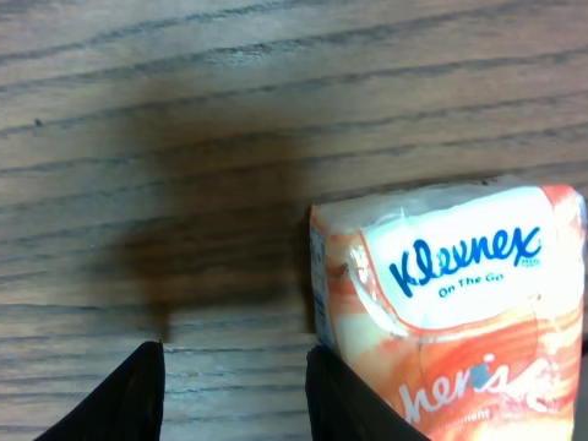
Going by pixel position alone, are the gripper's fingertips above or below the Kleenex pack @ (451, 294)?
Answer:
below
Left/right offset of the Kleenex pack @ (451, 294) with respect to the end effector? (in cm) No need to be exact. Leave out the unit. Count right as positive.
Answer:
4
